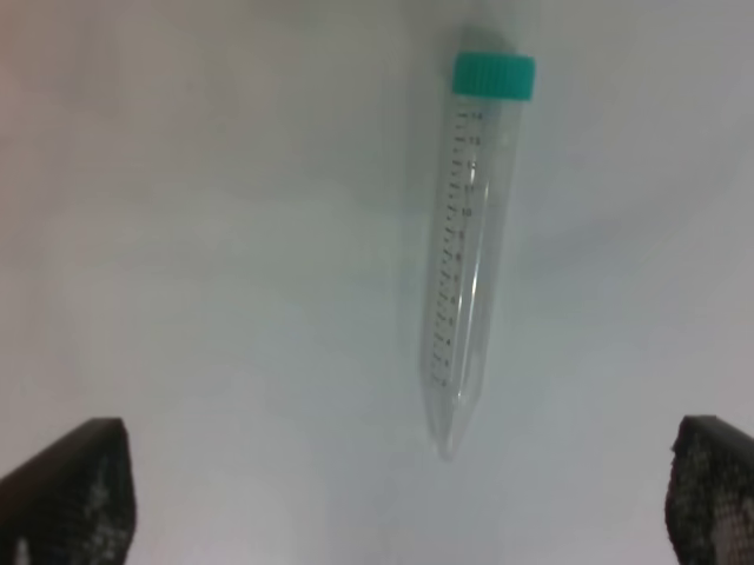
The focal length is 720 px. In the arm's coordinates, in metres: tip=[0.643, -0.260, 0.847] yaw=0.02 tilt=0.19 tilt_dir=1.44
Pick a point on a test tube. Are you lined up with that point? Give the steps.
Test tube: pixel (470, 260)
Spot straight below the gripper: (366, 312)
Gap right in the picture ≈ 0.030 m
Gap up in the picture ≈ 0.016 m
Picture right, in the arm's axes = (cos(yaw), sin(yaw)) = (cos(0.02), sin(0.02)) = (1.000, 0.020)
Picture up, in the arm's axes = (-sin(yaw), cos(yaw)) = (-0.020, 1.000)
Move = gap right × picture right + gap up × picture up = 0.030 × (1.000, 0.020) + 0.016 × (-0.020, 1.000) = (0.030, 0.017) m
Goal = tip + move = (0.643, -0.260) + (0.030, 0.017) = (0.673, -0.243) m
Length of the move = √(0.030² + 0.017²) = 0.034 m
Lined up (within 0.02 m)? 0.034 ≥ 0.02, so no
